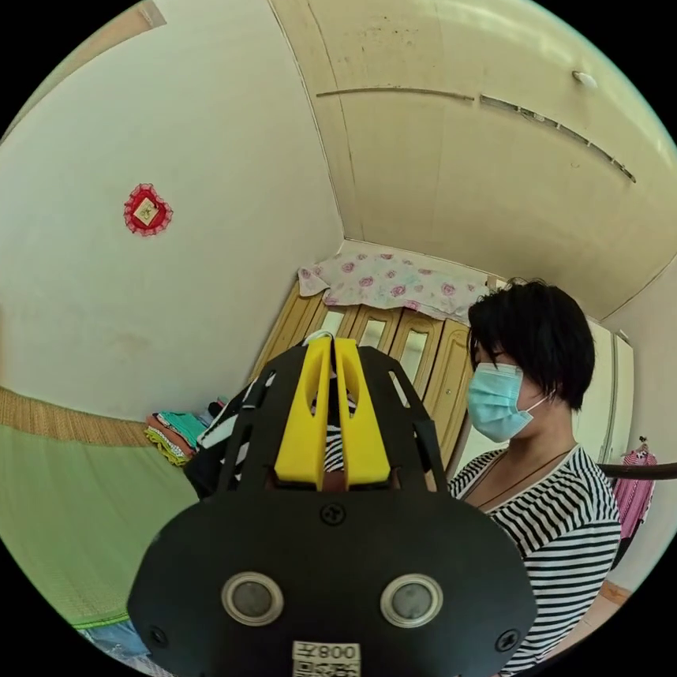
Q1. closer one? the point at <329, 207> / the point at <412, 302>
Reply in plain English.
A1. The point at <412, 302> sits closer.

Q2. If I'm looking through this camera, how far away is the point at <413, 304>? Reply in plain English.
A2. About 5.0 ft.

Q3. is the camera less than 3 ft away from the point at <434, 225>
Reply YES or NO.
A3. NO

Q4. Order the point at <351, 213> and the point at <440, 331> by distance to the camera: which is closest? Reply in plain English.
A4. The point at <440, 331> is the nearer one.

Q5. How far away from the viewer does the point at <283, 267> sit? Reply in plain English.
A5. 6.0 ft or so.

